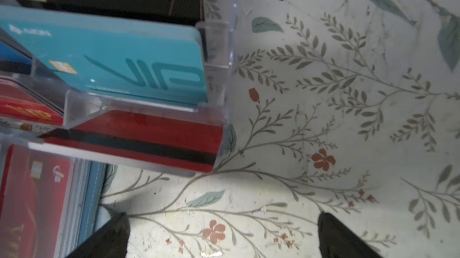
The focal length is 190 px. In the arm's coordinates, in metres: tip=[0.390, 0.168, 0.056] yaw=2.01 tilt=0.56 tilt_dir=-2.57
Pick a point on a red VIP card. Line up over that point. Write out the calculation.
Red VIP card: at (36, 173)
Where the gripper would land: (228, 194)
Error right in the picture: about -0.135 m
Error up in the picture: about 0.015 m
Picture right, in the arm's axes = (cos(yaw), sin(yaw)) = (cos(2.01), sin(2.01)) = (-0.425, 0.905)
Picture up, in the arm's axes = (-sin(yaw), cos(yaw)) = (-0.905, -0.425)
Move = error right * picture right + error up * picture up = -0.135 * (-0.425, 0.905) + 0.015 * (-0.905, -0.425) = (0.044, -0.129) m
Goal = tip + move = (0.390, 0.168) + (0.044, -0.129) = (0.434, 0.039) m
Length of the move = sqrt(0.044^2 + (-0.129)^2) = 0.136 m
Lined up before the move (within 0.02 m)? 0.136 >= 0.02, so no
